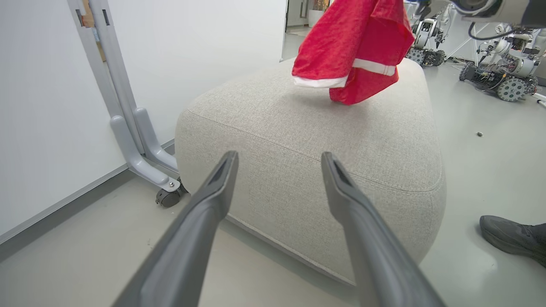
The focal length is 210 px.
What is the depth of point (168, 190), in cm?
60.4
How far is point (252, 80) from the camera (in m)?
0.53
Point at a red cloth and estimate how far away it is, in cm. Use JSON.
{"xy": [357, 43], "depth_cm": 32.8}
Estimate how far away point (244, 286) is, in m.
0.46
